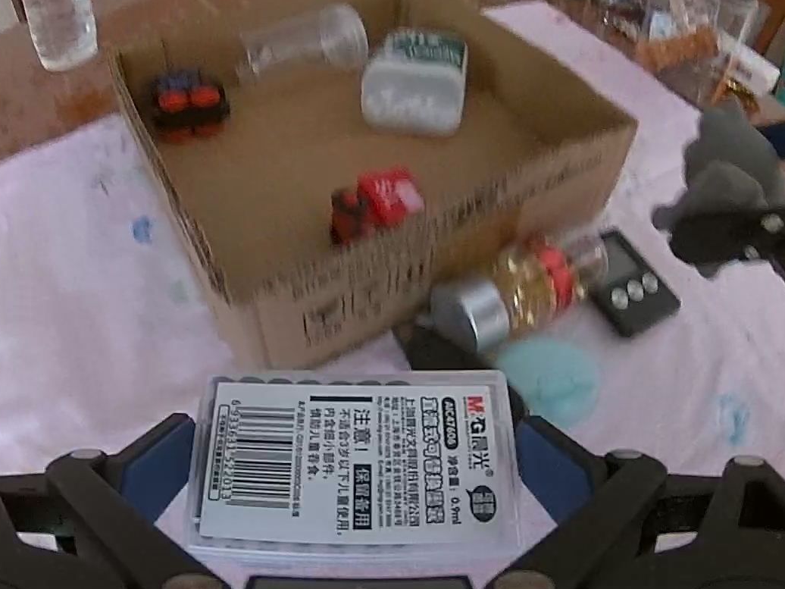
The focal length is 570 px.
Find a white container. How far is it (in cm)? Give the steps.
Position in the image: (412, 89)
Edges: (363, 74), (465, 86)
Apparent span = √((465 − 363)² + (86 − 74)²) = 103 px
Actual span ≈ 6.4 cm
Distance = focal length × actual span / apparent span = 570 × 6.4 / 103 = 35.4 cm
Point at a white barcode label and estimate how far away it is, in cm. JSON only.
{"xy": [370, 465], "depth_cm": 13.6}
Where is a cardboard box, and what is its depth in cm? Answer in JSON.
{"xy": [336, 294], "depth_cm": 23.7}
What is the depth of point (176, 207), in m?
0.235
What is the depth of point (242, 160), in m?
0.349
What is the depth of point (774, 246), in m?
0.137
